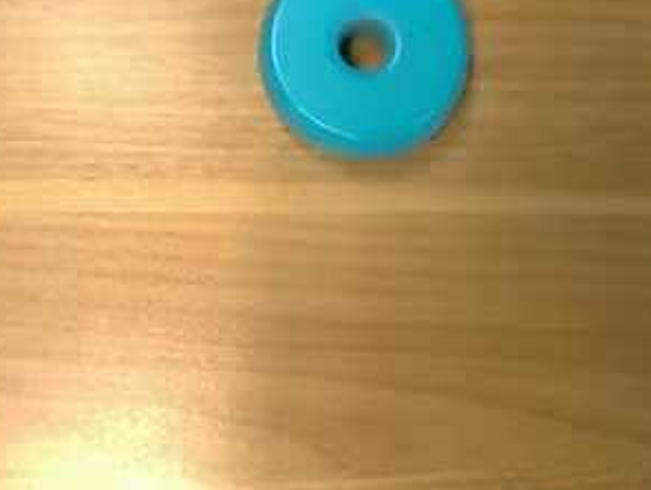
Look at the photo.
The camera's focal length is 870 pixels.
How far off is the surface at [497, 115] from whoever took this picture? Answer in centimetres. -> Approx. 26.8cm.
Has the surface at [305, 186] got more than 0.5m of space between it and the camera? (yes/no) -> No.
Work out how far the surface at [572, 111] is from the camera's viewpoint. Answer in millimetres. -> Approx. 268mm.
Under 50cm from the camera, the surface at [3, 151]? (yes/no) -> Yes.
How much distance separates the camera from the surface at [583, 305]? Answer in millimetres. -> Approx. 263mm.
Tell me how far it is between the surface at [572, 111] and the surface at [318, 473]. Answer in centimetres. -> Approx. 13.4cm.
